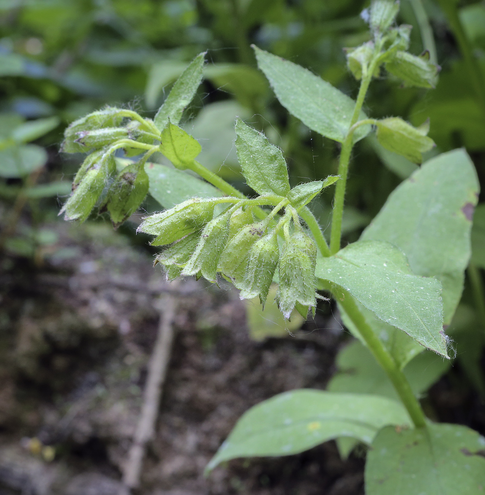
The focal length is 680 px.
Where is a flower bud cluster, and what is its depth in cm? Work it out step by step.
Location: (238, 249)
Edge pixels: (144, 220), (313, 274)
Size in the image = √((313 − 144)² + (274 − 220)²) = 177 px
Real size ≈ 2.4 cm
Distance = focal length × real size ÷ size in the image = 680 × 2.4 ÷ 177 = 9.2 cm
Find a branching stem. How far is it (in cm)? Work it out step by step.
Location: (381, 355)
Edge pixels: (325, 280), (425, 425)
Size in the image = √((425 − 325)² + (425 − 280)²) = 176 px
Real size ≈ 3.0 cm
Distance = focal length × real size ÷ size in the image = 680 × 3.0 ÷ 176 = 11.6 cm
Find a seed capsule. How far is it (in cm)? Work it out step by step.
Location: (297, 273)
Edge pixels: (288, 317), (300, 230)
Size in the image = √((300 − 288)² + (317 − 230)²) = 88 px
Real size ≈ 1.2 cm
Distance = focal length × real size ÷ size in the image = 680 × 1.2 ÷ 88 = 9.3 cm
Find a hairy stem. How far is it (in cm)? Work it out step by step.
Location: (345, 166)
Edge pixels: (330, 252), (370, 65)
Size in the image = √((370 − 330)² + (252 − 65)²) = 191 px
Real size ≈ 3.0 cm
Distance = focal length × real size ÷ size in the image = 680 × 3.0 ÷ 191 = 10.7 cm
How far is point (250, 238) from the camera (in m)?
0.093
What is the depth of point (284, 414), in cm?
14.1
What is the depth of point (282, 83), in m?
0.114
